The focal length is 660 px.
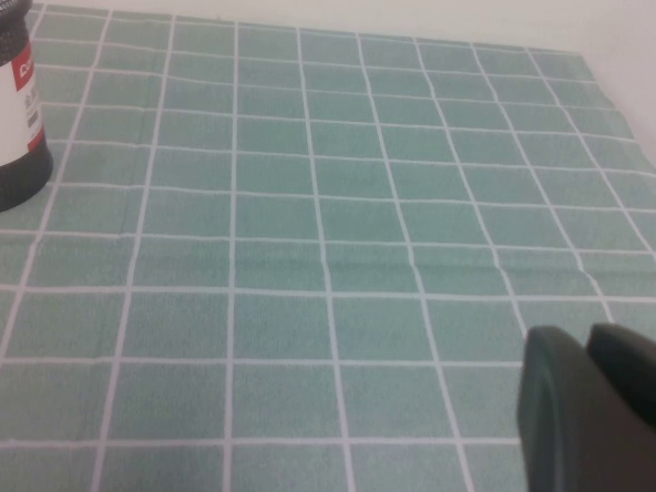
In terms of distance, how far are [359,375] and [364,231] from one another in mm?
117

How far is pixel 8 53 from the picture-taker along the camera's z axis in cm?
35.0

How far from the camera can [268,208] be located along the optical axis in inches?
17.24

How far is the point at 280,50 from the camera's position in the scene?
611 millimetres

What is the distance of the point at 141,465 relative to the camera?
0.962 ft

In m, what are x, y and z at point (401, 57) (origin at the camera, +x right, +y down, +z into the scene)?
(0.071, -0.182, 0.645)

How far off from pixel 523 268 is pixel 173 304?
0.732ft

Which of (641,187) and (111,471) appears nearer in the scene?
(111,471)

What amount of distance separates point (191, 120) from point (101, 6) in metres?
0.196

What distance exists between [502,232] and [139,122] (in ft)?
0.894

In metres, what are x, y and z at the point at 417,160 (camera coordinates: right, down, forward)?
(0.068, -0.066, 0.511)

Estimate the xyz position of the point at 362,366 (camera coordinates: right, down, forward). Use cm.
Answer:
(1.8, 6.4, 35.3)

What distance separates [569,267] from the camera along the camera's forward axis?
443 millimetres

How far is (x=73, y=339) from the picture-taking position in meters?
0.337

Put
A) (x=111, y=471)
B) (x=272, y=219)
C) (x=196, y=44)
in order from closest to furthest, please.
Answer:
(x=111, y=471)
(x=272, y=219)
(x=196, y=44)

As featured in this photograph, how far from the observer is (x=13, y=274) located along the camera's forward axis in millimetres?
362

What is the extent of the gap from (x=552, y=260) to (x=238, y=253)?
0.207 meters

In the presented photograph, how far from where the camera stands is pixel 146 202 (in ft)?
1.391

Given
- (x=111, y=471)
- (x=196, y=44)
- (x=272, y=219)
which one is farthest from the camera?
(x=196, y=44)

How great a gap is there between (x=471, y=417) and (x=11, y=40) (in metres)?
0.307

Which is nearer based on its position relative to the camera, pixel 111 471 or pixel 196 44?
pixel 111 471

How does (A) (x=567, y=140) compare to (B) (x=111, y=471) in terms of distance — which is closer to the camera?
(B) (x=111, y=471)

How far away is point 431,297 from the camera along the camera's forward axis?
0.400m
